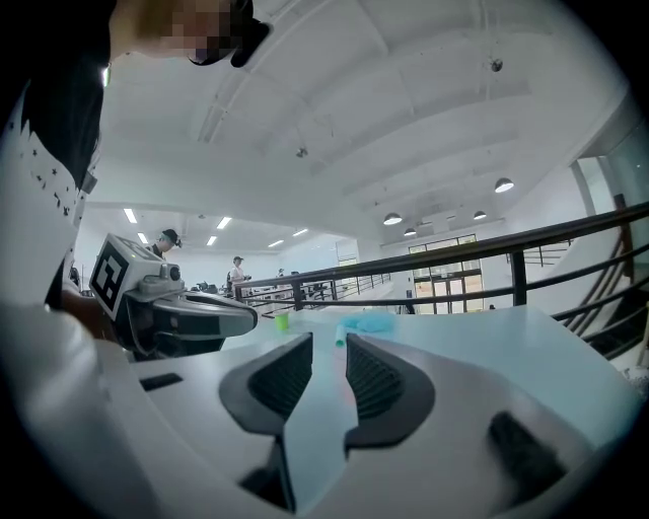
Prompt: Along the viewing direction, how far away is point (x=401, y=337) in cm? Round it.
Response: ~44 centimetres.

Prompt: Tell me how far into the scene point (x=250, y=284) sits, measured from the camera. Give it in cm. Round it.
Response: ~190 centimetres.

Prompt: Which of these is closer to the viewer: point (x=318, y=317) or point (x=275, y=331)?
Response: Point (x=275, y=331).

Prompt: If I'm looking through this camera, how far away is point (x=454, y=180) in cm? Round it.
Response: ~408 centimetres.

